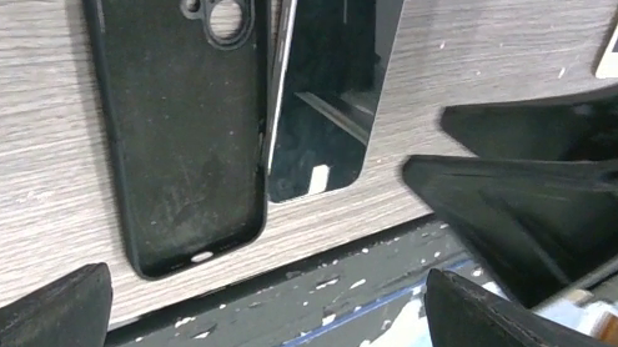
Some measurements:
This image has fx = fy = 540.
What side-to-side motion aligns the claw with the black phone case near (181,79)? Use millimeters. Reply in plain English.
I need to move sideways to line up with the black phone case near (181,79), and the move is 37 mm to the left.
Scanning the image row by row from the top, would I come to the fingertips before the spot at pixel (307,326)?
Yes.
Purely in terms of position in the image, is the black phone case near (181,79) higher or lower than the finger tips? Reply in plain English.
In the image, the black phone case near (181,79) appears higher than the finger tips.
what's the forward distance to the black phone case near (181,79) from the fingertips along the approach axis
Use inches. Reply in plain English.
Along the gripper's pointing direction, the black phone case near (181,79) lies ahead of the fingertips by 4.2 in.
